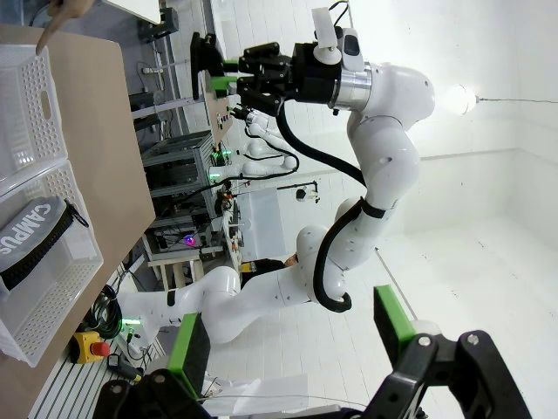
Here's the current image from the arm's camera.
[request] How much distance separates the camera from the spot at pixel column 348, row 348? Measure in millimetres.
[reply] 3138 millimetres
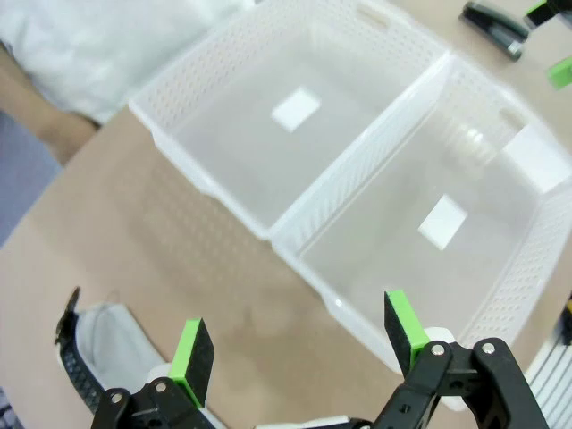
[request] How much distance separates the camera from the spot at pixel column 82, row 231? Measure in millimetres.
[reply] 342 millimetres
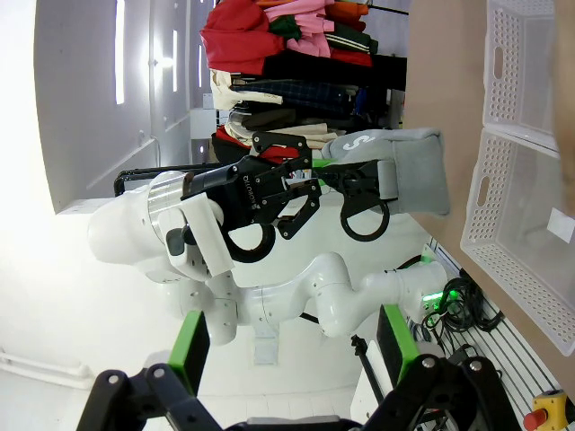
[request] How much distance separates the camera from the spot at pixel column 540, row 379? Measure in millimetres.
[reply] 471 millimetres
